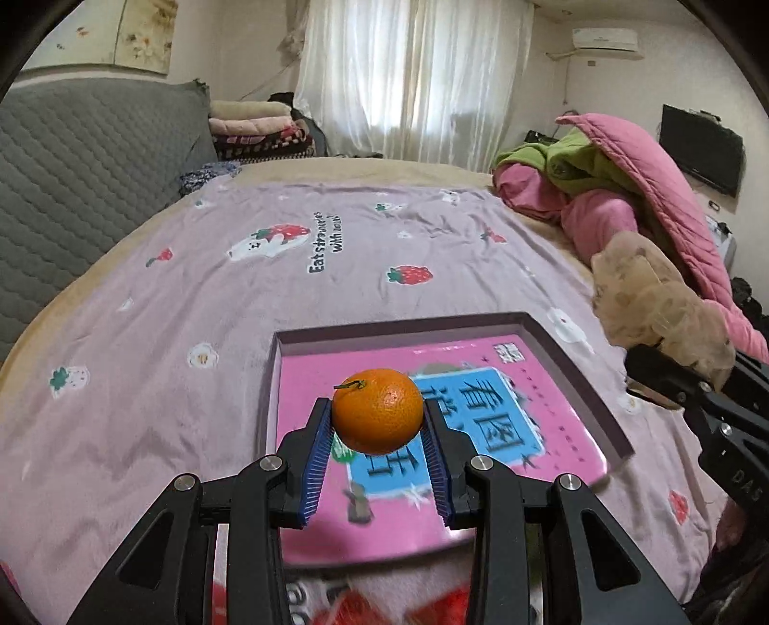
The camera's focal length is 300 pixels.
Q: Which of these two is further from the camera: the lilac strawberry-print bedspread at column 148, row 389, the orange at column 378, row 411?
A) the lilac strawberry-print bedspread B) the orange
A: A)
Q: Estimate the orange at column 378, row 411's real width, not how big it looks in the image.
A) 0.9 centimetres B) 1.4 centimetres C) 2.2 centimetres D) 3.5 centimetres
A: D)
